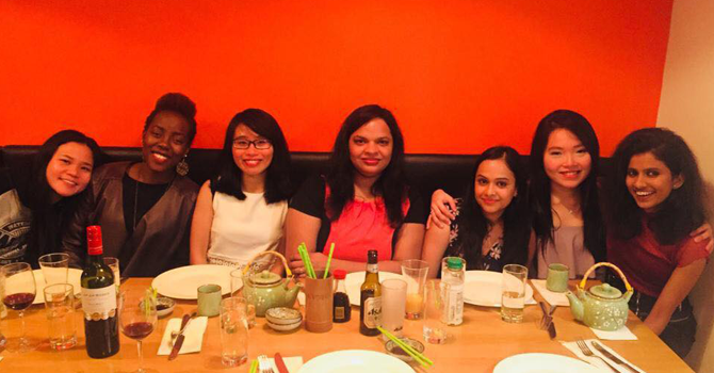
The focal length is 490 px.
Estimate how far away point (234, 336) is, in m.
1.268
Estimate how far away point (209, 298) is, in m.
1.492
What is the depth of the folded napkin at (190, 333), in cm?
136.4
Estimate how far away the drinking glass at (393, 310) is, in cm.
138.5
